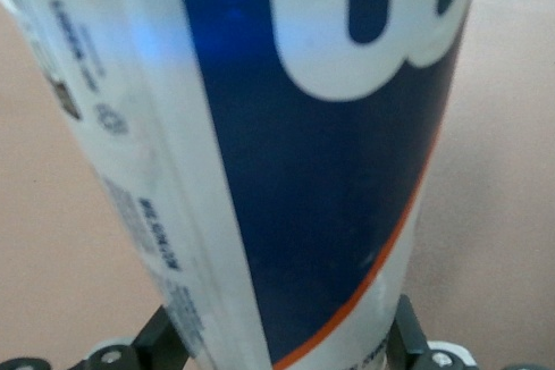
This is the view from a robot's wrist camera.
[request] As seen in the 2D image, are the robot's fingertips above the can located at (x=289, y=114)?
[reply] no
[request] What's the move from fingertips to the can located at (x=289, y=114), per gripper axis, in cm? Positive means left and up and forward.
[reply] -0.7, +7.8, -10.1
